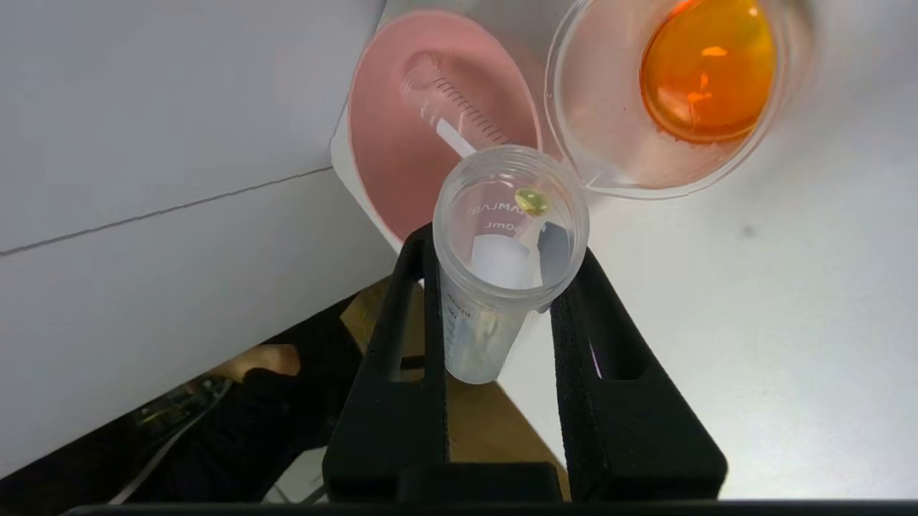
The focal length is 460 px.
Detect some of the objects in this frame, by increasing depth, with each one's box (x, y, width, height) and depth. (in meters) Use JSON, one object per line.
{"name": "clear plastic beaker", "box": [545, 0, 252, 199], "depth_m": 0.282}
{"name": "pink bowl", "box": [349, 10, 192, 231], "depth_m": 0.340}

